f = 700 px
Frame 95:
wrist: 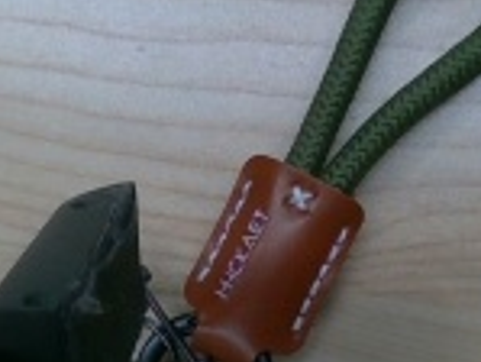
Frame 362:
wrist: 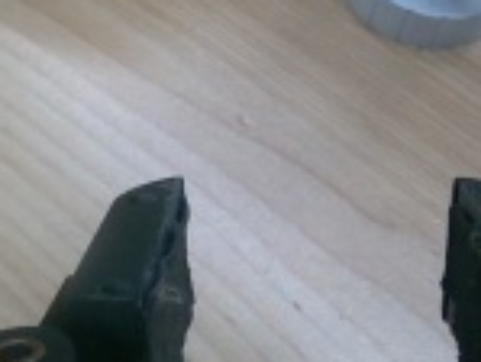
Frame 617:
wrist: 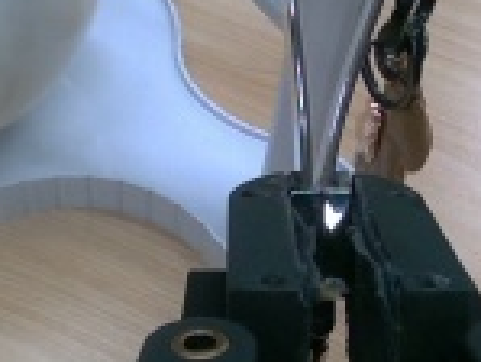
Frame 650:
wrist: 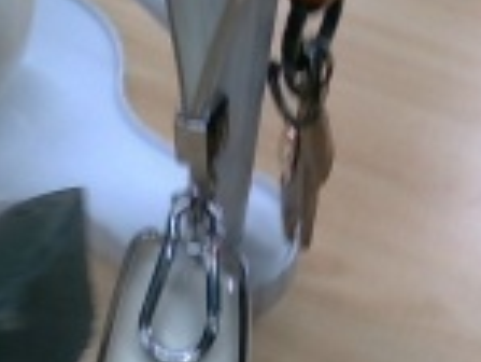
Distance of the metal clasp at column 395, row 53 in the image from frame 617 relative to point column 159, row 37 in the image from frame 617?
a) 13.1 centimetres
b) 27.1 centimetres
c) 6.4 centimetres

a

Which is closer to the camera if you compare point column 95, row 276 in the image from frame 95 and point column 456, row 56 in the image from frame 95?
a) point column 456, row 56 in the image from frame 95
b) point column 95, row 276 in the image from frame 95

b

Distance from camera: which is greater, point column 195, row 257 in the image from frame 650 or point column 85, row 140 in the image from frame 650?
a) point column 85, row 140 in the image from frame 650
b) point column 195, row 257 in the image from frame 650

a

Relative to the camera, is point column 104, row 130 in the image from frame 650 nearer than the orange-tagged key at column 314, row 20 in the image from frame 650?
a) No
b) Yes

a

